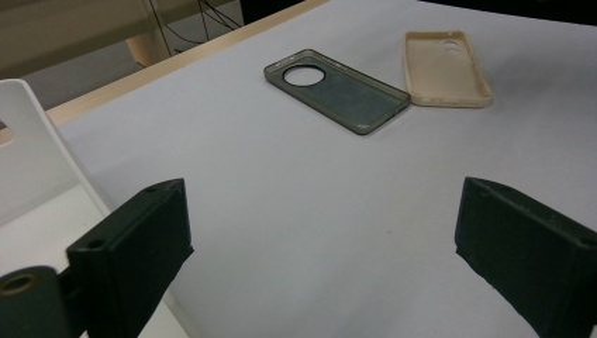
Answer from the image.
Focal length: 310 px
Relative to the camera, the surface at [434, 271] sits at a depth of 0.193 m.
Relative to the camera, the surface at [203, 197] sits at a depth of 0.250 m.
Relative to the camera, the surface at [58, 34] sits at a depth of 1.304 m.
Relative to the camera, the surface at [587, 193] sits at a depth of 0.227 m.
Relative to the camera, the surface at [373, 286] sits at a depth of 0.188 m.
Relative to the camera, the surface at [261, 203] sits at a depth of 0.242 m.
